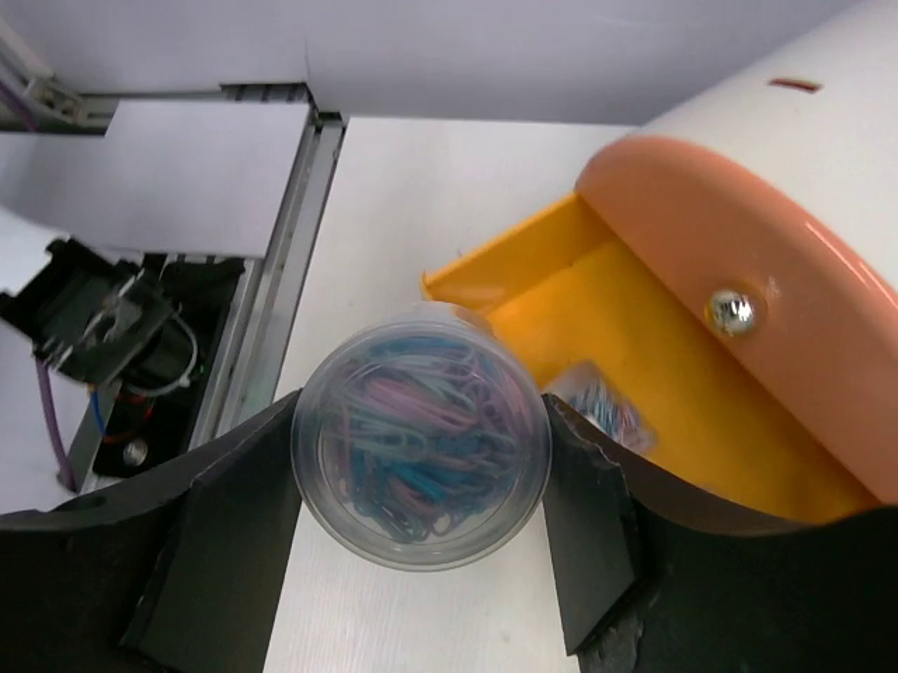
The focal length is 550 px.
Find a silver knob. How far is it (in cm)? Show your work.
Location: (731, 309)
Edge pixels: (732, 290), (732, 335)
Size in the image = 335 − 290 = 45 px
Physical size ≈ 1.8 cm
Distance from the camera = focal length × physical size / size in the image = 550 × 1.8 / 45 = 22.0 cm
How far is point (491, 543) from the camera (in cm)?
12.0
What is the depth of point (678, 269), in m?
0.250
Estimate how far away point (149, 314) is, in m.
0.364
